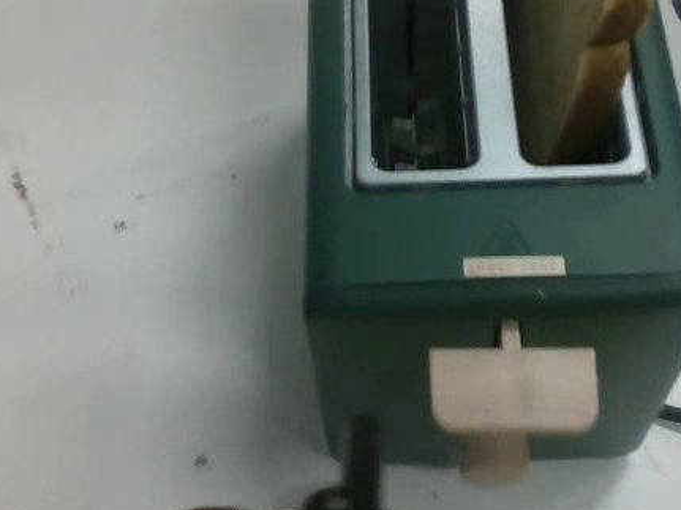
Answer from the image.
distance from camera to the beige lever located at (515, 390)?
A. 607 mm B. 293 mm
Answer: B
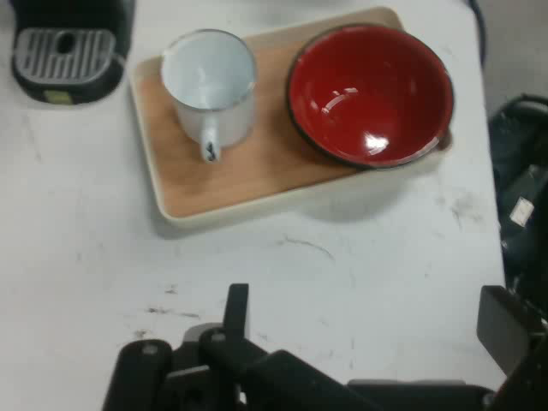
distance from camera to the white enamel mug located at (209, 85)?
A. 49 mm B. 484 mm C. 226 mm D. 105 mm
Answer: B
